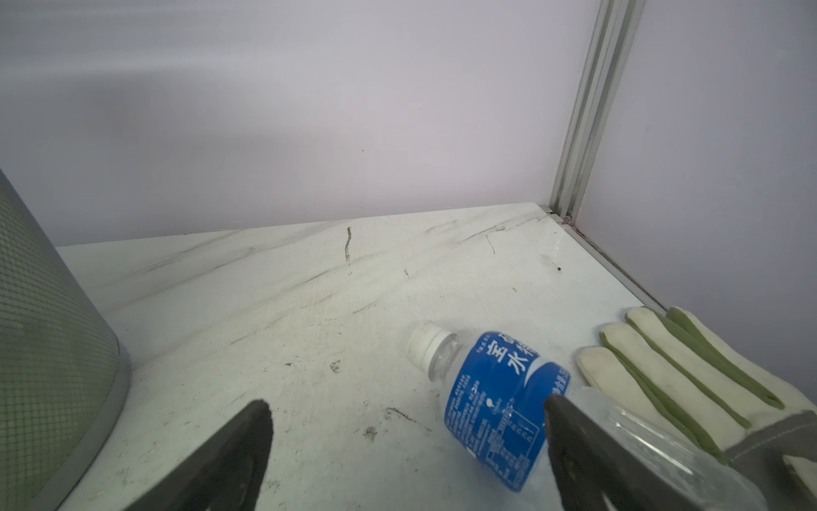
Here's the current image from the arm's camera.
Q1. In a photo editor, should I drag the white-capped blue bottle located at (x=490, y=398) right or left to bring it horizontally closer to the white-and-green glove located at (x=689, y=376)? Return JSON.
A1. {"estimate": "right"}

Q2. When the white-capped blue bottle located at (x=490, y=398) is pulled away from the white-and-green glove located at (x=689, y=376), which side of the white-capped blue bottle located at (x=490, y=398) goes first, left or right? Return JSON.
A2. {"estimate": "left"}

